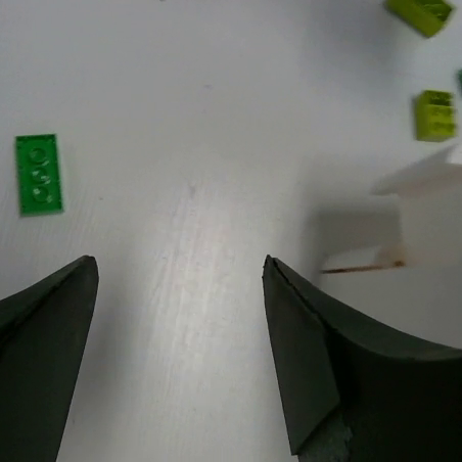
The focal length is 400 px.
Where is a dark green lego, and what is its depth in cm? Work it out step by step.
Location: (38, 170)
Edge pixels: (35, 135), (42, 213)
Span in the image = √((42 - 35)² + (213 - 135)²) = 78 px
Actual span ≈ 6.4 cm
Distance from the camera = focal length · actual span / span in the image = 400 · 6.4 / 78 = 32.8 cm
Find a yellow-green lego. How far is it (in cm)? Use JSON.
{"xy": [415, 1], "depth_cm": 41.6}
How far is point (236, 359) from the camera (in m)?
0.333
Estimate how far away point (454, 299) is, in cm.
21.3
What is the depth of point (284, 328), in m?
0.116
